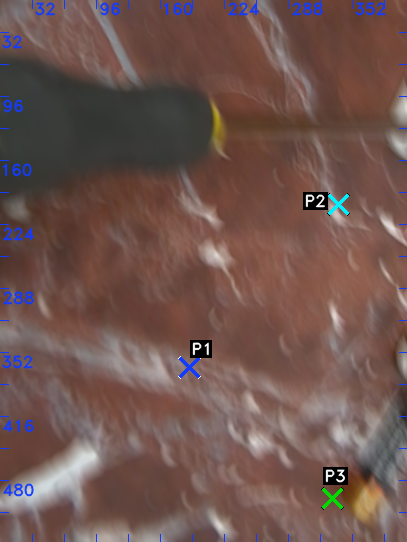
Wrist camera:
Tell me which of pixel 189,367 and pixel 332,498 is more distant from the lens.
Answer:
Of the pair pixel 189,367 and pixel 332,498, the one farther out is pixel 332,498.
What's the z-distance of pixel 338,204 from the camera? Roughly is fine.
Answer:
The distance between the lens and pixel 338,204 is 178 millimetres.
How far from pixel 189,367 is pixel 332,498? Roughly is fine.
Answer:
The distance separating pixel 332,498 and pixel 189,367 is roughly 80 millimetres.
